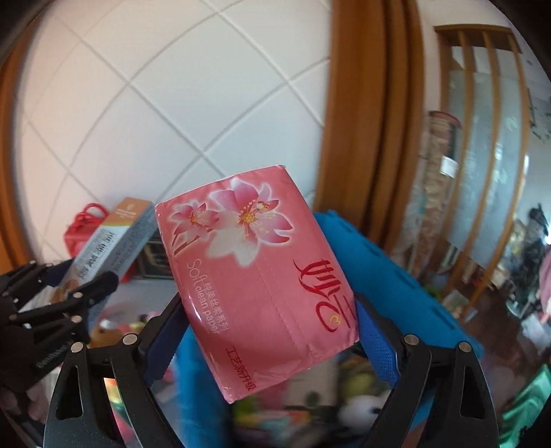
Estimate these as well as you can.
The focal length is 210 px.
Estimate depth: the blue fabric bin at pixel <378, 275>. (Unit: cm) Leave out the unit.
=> 42
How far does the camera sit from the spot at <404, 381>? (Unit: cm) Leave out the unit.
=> 5
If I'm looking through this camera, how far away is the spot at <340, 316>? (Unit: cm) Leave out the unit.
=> 10
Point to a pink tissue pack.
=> <255, 278>
